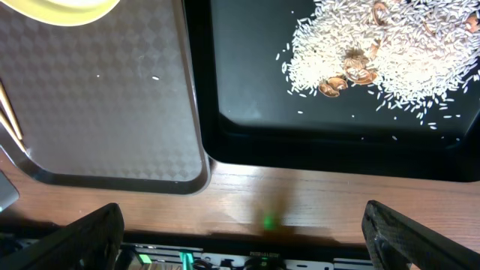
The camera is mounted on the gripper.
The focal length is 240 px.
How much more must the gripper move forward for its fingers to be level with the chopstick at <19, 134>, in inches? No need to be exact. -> 9
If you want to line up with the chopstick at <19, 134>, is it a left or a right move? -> left
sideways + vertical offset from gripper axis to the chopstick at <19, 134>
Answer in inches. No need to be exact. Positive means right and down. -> [-12, 3]
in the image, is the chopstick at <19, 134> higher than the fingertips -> yes
